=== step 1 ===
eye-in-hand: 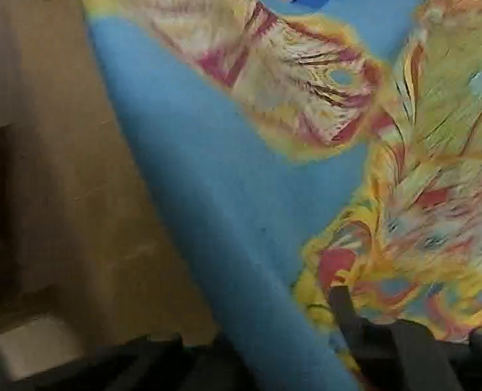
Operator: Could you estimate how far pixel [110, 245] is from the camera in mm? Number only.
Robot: 284
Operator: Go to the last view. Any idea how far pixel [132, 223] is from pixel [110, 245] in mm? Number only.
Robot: 20
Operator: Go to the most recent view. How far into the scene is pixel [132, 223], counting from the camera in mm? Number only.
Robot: 295
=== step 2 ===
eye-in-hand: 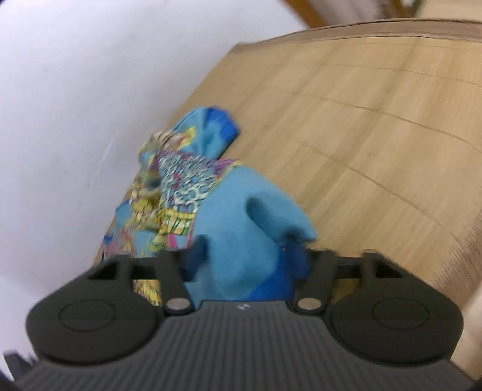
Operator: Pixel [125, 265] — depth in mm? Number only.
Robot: 81
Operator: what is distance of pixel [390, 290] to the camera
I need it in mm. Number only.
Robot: 60
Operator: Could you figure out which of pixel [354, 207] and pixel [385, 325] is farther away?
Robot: pixel [354, 207]
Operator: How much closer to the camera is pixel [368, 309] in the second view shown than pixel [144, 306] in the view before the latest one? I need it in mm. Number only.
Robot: 196
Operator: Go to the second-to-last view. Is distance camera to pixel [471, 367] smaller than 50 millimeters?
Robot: nope
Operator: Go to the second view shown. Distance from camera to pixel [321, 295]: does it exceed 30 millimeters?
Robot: yep
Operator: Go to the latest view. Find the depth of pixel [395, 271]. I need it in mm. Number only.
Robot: 75
